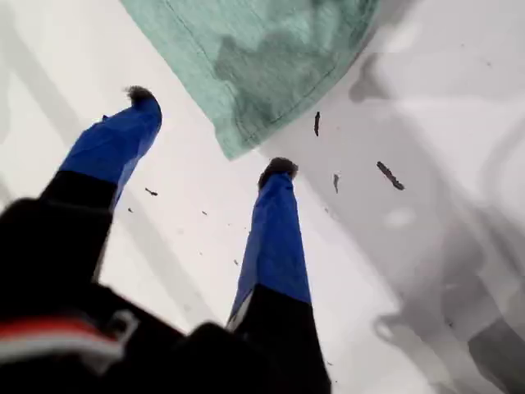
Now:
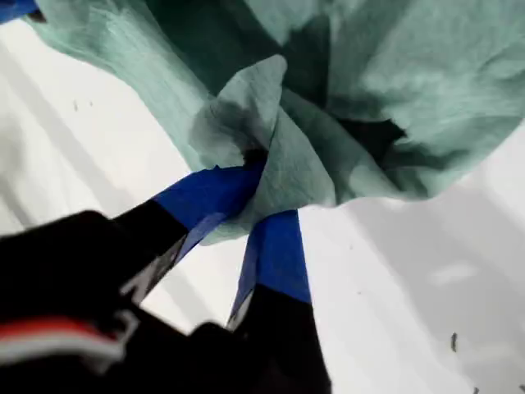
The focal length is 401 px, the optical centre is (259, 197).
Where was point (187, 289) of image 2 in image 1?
[77, 120]
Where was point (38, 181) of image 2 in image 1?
out of view
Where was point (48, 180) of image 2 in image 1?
out of view
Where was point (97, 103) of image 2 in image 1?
out of view
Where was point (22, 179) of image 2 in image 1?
out of view
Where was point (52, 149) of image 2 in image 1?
out of view
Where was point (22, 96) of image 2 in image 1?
out of view
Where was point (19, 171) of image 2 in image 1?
out of view
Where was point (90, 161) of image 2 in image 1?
out of view
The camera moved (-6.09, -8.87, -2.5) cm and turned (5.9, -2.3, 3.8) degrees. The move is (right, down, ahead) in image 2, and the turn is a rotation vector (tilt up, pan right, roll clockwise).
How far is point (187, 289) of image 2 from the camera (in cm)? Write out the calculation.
Match in image 1: (77, 120)
Lens distortion: small
With the camera's turn undone = (77, 120) rotated by (-5.9, 2.3, -3.8) degrees = (95, 174)
Disparity in y = 174 - 289 = -115 px
Pixels from centre = 174 - 197 = -23 px
Depth = (focal length · move down - pixels from centre · move ahead) / disparity = (401 · (-8.87) - (-23) · (-2.5)) / (-115) = (-3556.87 - 57.5) / (-115) = -3614.37 / (-115) = 31.4 cm
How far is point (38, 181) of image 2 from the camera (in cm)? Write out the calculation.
Match in image 1: out of view, so can't triangulate
Depth by eye ≈ 38.2 cm
